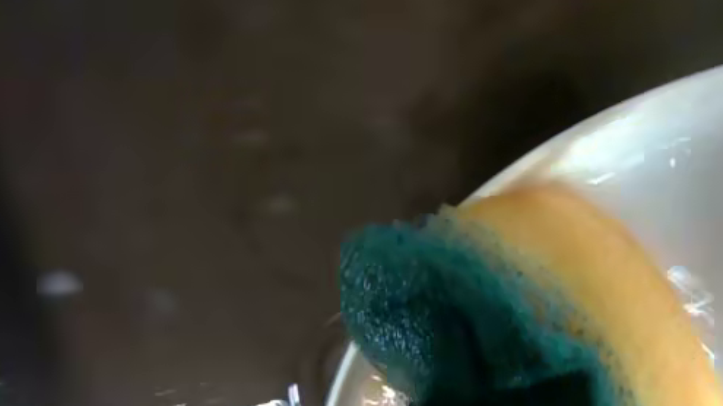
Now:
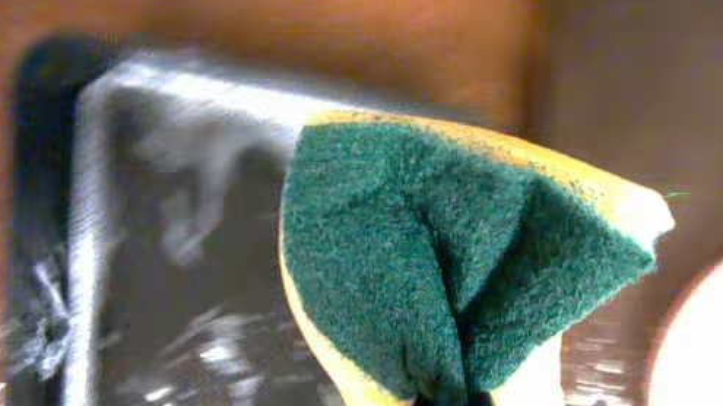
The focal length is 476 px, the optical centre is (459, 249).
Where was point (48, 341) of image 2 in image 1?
out of view
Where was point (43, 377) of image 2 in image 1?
out of view
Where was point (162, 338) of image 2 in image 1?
out of view
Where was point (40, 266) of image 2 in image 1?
out of view
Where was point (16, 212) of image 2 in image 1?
out of view
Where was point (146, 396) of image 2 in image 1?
out of view
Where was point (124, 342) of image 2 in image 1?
out of view
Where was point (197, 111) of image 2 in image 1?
out of view
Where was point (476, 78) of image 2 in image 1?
out of view
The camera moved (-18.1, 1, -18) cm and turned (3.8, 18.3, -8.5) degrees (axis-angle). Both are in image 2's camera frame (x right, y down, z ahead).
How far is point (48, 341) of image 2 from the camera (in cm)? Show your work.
Match in image 1: out of view, so can't triangulate
Depth by eye ≈ 21.7 cm
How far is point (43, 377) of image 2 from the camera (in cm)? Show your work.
Match in image 1: out of view, so can't triangulate
Depth by eye ≈ 21.9 cm
